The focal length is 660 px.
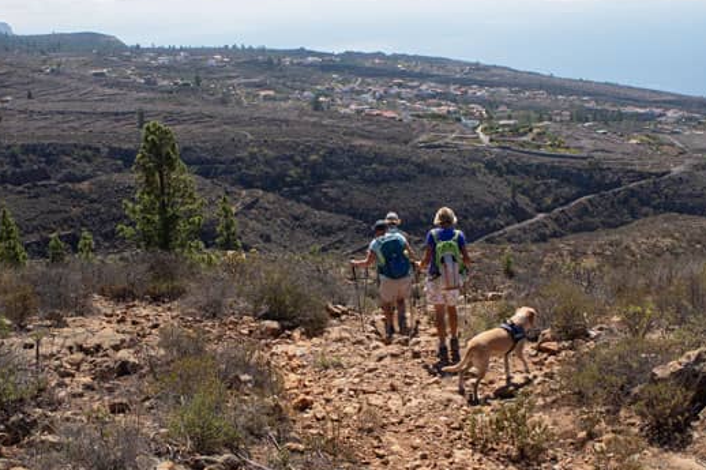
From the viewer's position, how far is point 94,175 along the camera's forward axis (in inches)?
2423

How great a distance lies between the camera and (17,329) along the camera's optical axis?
7.66m

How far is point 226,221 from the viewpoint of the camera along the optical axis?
35.8 metres

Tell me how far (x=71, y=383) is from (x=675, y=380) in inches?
205

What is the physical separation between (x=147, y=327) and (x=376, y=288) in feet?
14.9

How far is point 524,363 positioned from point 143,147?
16128 millimetres

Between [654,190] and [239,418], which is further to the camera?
[654,190]

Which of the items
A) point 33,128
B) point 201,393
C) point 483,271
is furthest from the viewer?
point 33,128

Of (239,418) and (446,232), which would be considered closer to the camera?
(239,418)

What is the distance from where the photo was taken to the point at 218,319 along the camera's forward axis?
8.70 m

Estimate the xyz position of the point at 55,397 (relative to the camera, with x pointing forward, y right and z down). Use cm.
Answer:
(538, -248, 135)

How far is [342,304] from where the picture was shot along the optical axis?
1025cm

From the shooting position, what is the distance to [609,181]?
6653 centimetres

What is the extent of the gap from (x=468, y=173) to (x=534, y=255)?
3870 centimetres

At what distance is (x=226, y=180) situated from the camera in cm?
6412

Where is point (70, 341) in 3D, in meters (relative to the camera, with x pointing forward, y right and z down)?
(6.86, -3.00, 1.13)

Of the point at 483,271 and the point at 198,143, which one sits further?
the point at 198,143

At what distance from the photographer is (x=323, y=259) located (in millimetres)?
15945

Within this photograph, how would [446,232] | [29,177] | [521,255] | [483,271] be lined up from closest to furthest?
[446,232] → [483,271] → [521,255] → [29,177]

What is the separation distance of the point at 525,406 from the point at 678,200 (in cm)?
6277

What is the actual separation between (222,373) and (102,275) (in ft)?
15.4

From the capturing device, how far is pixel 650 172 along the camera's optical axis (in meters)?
68.0

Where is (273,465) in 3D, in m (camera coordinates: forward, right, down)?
(4.74, -0.58, 1.68)
